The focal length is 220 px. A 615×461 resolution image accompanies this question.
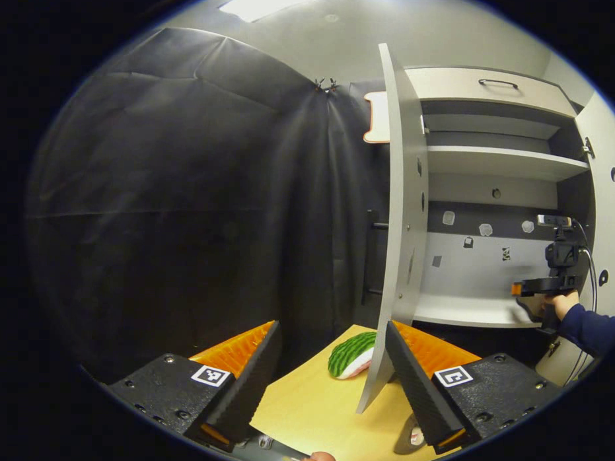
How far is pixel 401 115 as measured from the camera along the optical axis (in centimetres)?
20.5

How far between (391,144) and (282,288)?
2.107ft

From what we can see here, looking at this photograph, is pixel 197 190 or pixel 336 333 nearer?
pixel 197 190

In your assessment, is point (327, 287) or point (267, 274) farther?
point (327, 287)

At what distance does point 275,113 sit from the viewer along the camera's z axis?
696 millimetres

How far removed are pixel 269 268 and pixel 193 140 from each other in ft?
1.705

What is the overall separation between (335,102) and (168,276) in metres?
1.126

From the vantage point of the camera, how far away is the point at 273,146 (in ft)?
2.297

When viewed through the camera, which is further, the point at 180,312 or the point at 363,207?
the point at 363,207

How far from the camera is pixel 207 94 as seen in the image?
49.9cm

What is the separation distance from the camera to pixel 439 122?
0.474 meters

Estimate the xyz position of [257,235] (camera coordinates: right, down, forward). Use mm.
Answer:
(-160, 17, 656)

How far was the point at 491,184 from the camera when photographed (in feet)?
1.439

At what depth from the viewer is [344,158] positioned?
920mm

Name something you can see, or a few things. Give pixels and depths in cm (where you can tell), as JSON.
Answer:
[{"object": "pale wooden floor board", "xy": [322, 415]}, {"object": "grey-and-white shoe cabinet", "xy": [500, 165], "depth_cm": 33.4}]

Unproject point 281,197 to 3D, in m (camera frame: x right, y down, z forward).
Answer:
(-0.094, -0.132, 0.726)

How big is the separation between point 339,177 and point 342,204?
0.466 feet

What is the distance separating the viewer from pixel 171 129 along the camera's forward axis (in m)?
0.443
